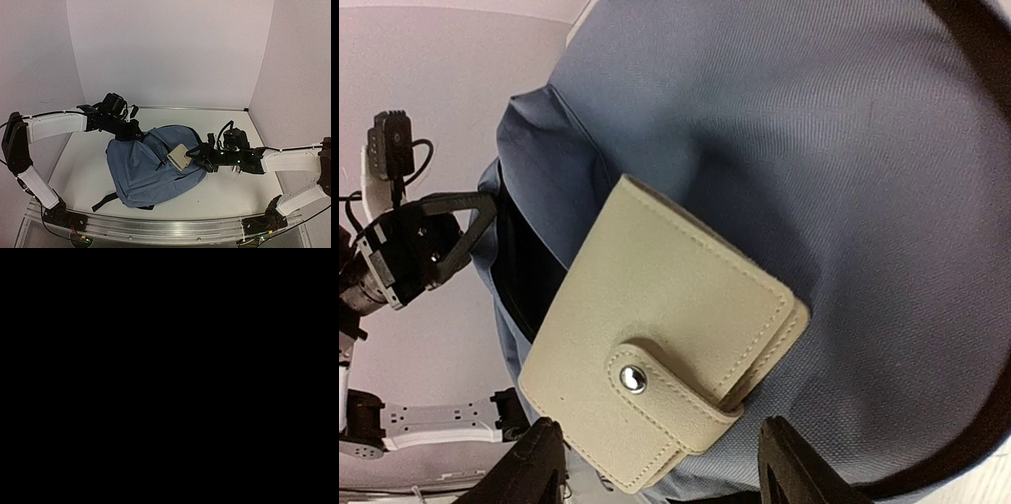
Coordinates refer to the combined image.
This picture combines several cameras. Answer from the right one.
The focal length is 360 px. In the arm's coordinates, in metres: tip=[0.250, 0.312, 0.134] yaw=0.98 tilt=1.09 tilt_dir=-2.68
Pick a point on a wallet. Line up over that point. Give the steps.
Wallet: at (655, 362)
Going straight down, the gripper lands at: (714, 421)
Error right in the image ≈ -0.017 m
Error up in the image ≈ 0.016 m
Image right, in the arm's axes = (cos(yaw), sin(yaw)) = (cos(0.98), sin(0.98)) = (0.557, 0.830)
Image up, in the arm's axes = (-sin(yaw), cos(yaw)) = (-0.830, 0.557)
Move = error right · image right + error up · image up = -0.017 · (0.557, 0.830) + 0.016 · (-0.830, 0.557) = (-0.023, -0.005) m
New position = tip + move = (0.250, 0.312) + (-0.023, -0.005) = (0.227, 0.307) m
Distance to move = √((-0.023)² + (-0.005)²) = 0.024 m
Already lined up (within 0.02 m)? 0.024 ≥ 0.02, so no
